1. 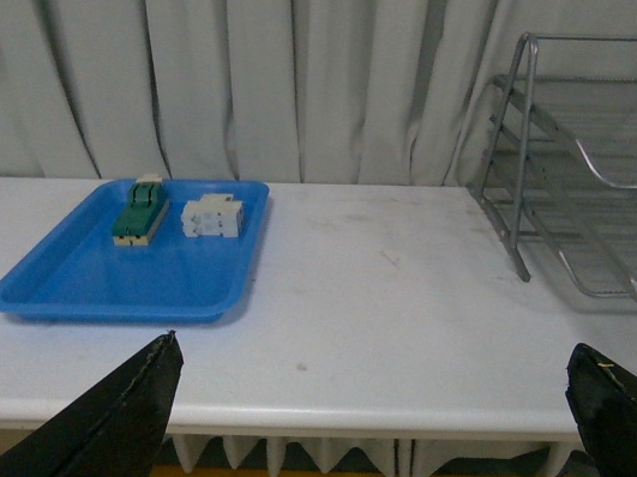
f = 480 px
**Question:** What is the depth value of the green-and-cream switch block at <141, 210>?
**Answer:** 0.649 meters

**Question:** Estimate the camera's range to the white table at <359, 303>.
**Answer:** 0.526 meters

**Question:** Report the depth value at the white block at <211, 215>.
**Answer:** 0.621 meters

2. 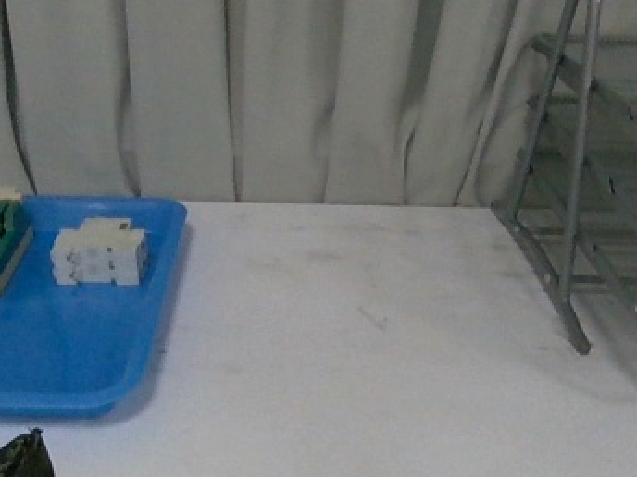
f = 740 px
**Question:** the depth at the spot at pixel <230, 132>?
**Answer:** 0.747 meters

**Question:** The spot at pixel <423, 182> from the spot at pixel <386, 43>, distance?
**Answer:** 0.154 meters

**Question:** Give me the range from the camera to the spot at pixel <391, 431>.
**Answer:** 0.484 meters

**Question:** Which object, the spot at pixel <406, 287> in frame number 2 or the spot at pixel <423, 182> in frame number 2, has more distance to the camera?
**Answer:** the spot at pixel <423, 182> in frame number 2

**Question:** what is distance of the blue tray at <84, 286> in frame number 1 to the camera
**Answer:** 0.549 meters

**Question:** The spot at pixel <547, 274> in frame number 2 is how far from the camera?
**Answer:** 0.666 meters

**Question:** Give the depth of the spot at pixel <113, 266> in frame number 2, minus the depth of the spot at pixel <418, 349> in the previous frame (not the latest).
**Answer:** 0.148 meters

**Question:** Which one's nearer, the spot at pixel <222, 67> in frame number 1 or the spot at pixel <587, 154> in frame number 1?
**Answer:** the spot at pixel <587, 154> in frame number 1

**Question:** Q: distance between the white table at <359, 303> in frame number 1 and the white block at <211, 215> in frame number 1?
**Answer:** 0.230 meters

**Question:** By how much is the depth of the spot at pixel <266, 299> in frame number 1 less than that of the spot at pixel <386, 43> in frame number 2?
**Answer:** 0.161 meters

